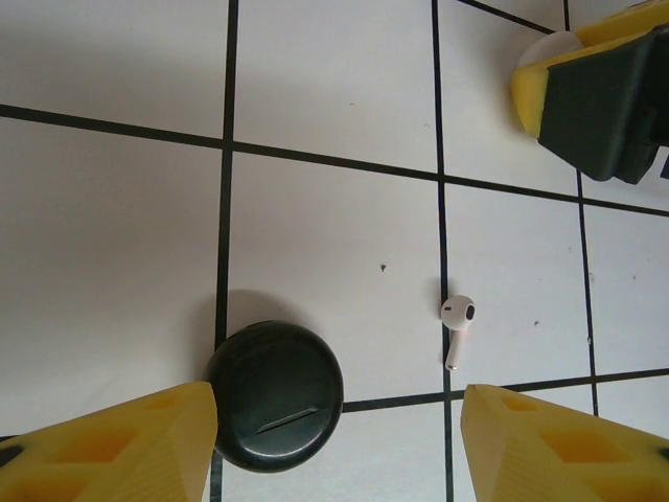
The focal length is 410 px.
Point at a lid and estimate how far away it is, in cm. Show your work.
Pixel: (275, 375)
Edges: (264, 322), (287, 468)
Span in the image = √((287 - 264)² + (468 - 322)²) = 148 px
Real span ≈ 4.8 cm
Distance = focal length × real span / span in the image = 410 × 4.8 / 148 = 13.3 cm
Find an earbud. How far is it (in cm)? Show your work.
Pixel: (458, 311)
Edges: (458, 296), (458, 364)
Span in the image = 364 - 296 = 68 px
Real span ≈ 3.1 cm
Distance = focal length × real span / span in the image = 410 × 3.1 / 68 = 18.7 cm
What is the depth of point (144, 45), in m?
0.148
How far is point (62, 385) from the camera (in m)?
0.127
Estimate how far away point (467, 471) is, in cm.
18.4
